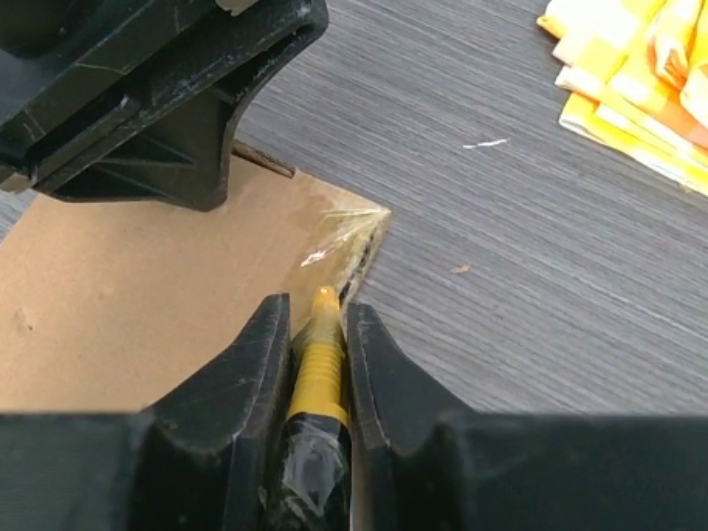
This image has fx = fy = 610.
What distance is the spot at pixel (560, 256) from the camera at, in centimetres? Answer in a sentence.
The z-distance from the camera to the spot at pixel (560, 256) is 27.4 centimetres.
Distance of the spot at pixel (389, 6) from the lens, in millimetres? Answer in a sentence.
Relative to the camera, the spot at pixel (389, 6) sits at a depth of 324 millimetres.
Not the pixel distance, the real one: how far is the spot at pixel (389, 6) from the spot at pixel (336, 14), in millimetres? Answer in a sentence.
The spot at pixel (389, 6) and the spot at pixel (336, 14) sit about 29 millimetres from each other.
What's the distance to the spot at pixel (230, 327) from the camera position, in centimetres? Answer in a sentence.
The spot at pixel (230, 327) has a depth from the camera of 22.1 centimetres.
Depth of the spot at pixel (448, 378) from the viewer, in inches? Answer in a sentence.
Measured from the camera, the spot at pixel (448, 378) is 9.9 inches away.
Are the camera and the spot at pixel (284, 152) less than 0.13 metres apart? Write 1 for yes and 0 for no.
0
